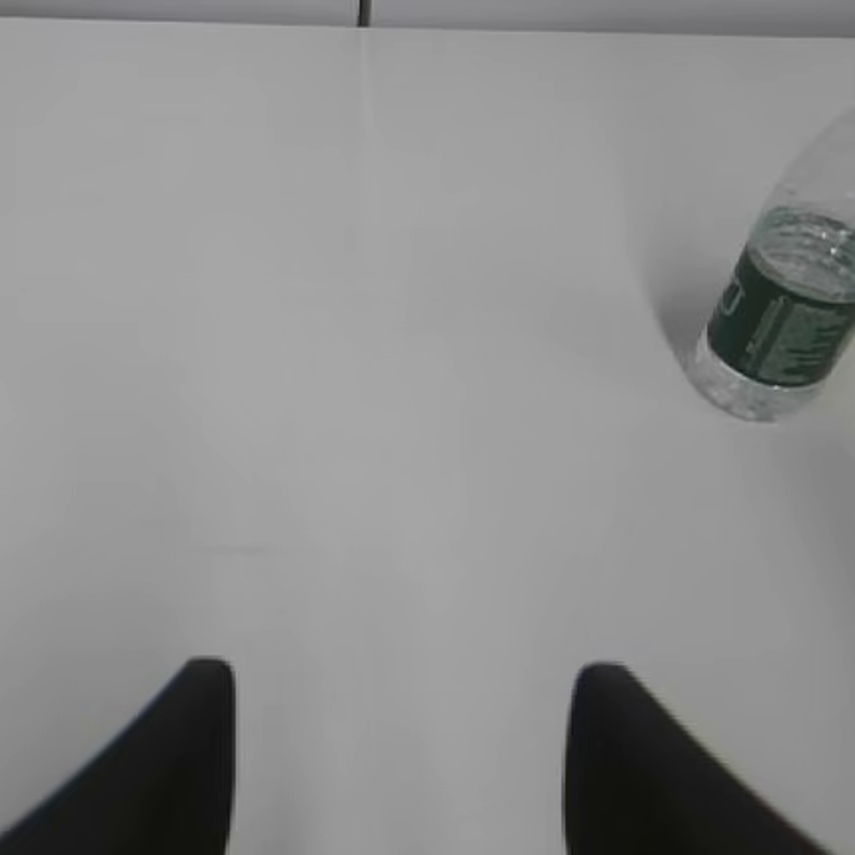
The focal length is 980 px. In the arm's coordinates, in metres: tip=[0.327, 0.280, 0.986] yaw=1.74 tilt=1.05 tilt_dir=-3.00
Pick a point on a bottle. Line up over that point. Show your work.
Bottle: pixel (830, 238)
Spot straight below the gripper: below the image
Offset right in the image ≈ 0.181 m
Offset up in the image ≈ 0.270 m
Image right, in the arm's axes = (cos(yaw), sin(yaw)) = (cos(1.74), sin(1.74)) = (-0.168, 0.986)
Image up, in the arm's axes = (-sin(yaw), cos(yaw)) = (-0.986, -0.168)
Move = offset right × image right + offset up × image up = 0.181 × (-0.168, 0.986) + 0.270 × (-0.986, -0.168) = (-0.297, 0.133) m
Goal = tip + move = (0.327, 0.280) + (-0.297, 0.133) = (0.030, 0.413) m
Distance to move = √((-0.297)² + 0.133²) = 0.325 m
Lined up before moving (within 0.02 m)? 0.325 ≥ 0.02, so no
